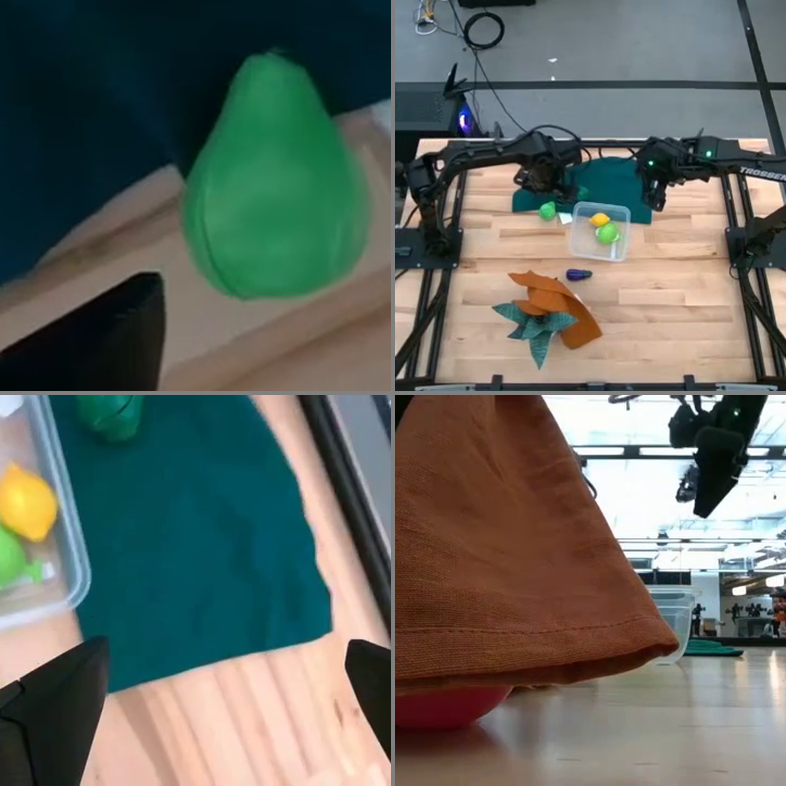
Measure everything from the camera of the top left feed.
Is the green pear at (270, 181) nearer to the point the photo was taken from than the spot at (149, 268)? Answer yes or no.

yes

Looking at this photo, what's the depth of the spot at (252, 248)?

around 15.8 cm

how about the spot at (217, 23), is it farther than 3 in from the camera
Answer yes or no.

yes

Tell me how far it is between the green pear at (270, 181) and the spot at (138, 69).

around 4.3 cm

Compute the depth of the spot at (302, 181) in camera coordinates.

around 15.5 cm

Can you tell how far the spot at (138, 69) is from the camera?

around 16.7 cm

